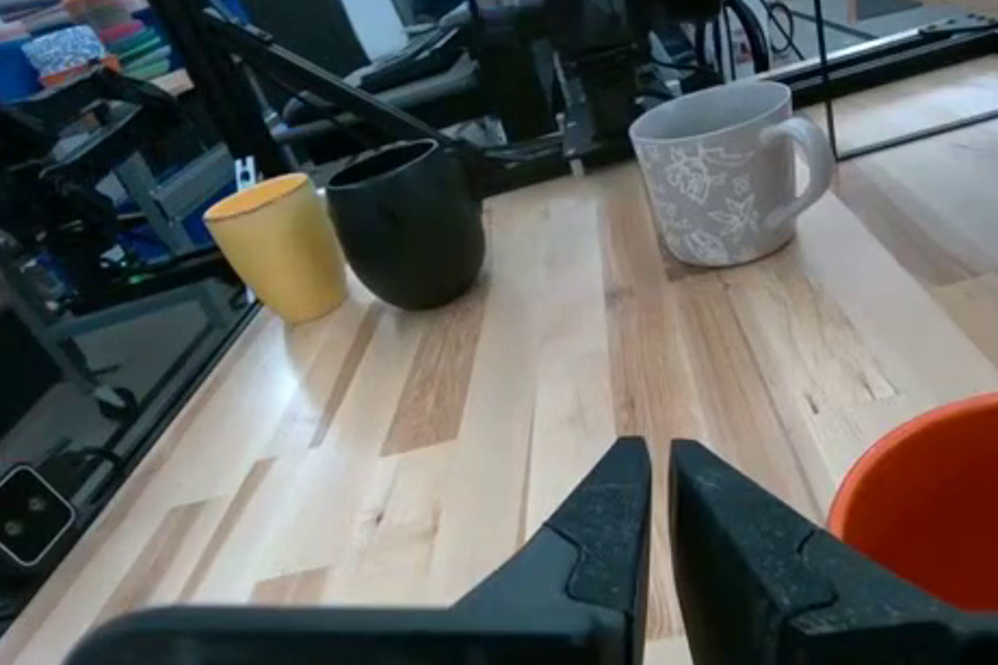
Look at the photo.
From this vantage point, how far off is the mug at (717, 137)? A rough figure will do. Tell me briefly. About 16 inches from the camera.
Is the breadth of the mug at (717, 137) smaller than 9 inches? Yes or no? yes
